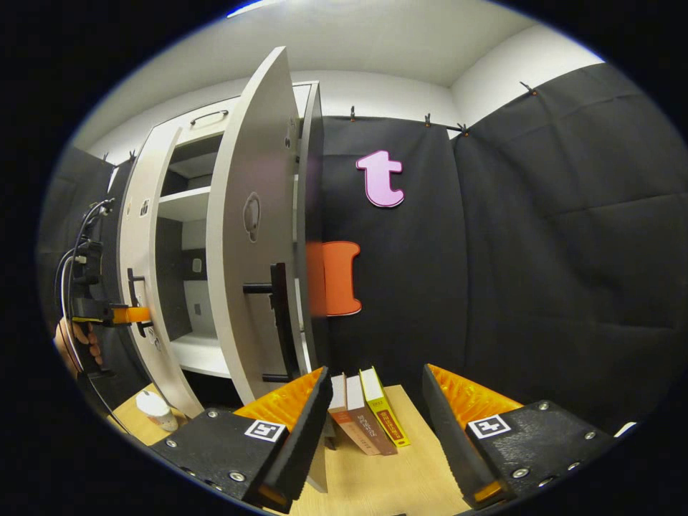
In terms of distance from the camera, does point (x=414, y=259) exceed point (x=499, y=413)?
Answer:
yep
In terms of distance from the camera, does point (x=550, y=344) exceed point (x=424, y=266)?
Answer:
nope
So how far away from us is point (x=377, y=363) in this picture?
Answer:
0.707 m
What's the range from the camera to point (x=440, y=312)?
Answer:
0.748 m
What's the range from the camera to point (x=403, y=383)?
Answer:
0.699 m
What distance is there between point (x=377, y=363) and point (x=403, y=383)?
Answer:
0.142 m
